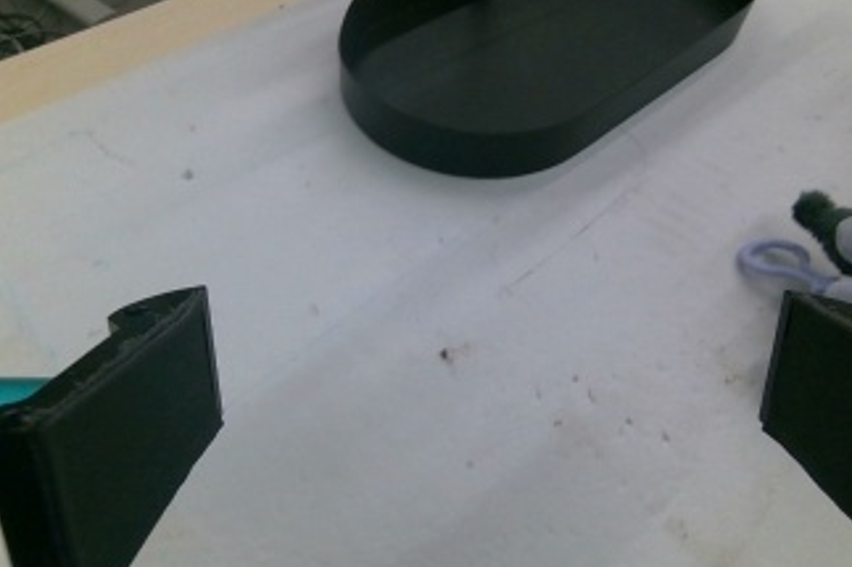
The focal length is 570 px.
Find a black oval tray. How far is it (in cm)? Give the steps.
Pixel: (505, 59)
Opposite edges: (344, 69), (695, 69)
Apparent size = 695 - 344 = 351 px
Actual size ≈ 20.2 cm
Depth = focal length × actual size / apparent size = 570 × 20.2 / 351 = 32.8 cm
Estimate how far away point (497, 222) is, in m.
0.27
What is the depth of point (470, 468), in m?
0.20
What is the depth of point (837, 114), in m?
0.33
